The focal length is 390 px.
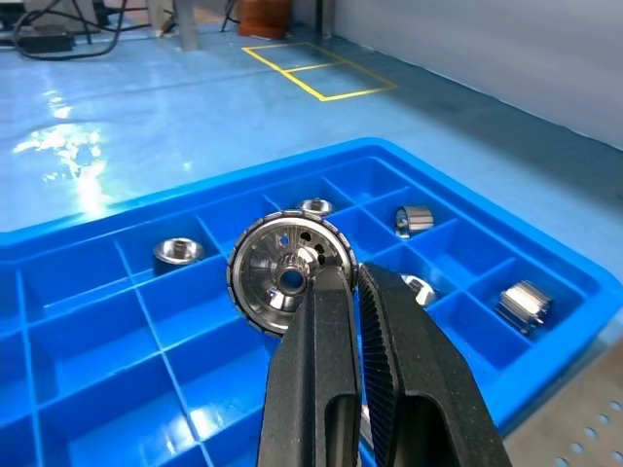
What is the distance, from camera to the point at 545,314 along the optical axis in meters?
0.23

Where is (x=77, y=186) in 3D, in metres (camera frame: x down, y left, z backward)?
(-0.044, 0.215, -0.358)

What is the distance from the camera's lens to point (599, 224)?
0.35 metres

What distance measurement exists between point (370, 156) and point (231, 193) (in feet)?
0.42

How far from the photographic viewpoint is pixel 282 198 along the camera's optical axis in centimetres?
30.4

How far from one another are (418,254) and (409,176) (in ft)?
0.28

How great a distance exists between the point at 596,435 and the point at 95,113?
0.57m

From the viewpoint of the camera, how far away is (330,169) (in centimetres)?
31.8

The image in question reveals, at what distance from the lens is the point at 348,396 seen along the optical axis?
0.06 metres

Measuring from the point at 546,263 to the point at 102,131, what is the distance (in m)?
0.46

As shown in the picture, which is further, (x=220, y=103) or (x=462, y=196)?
(x=220, y=103)

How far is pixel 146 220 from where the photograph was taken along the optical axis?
0.833 feet

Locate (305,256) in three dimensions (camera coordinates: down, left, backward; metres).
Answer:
(0.006, 0.000, -0.109)

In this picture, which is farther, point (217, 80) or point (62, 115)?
point (217, 80)

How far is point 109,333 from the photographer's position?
222 millimetres

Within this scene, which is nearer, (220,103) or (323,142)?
(323,142)

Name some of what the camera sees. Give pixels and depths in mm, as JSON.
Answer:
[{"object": "metal roller", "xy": [289, 277], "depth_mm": 109}]

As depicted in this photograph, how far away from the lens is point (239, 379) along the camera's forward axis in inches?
8.47
